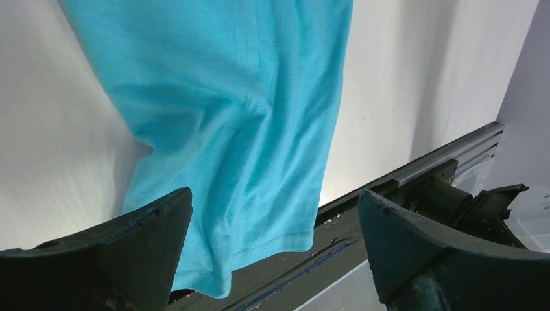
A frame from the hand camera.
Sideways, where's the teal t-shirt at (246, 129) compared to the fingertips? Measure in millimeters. left by 18 millimeters
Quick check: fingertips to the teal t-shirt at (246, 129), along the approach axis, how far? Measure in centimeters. ~6.9 centimeters
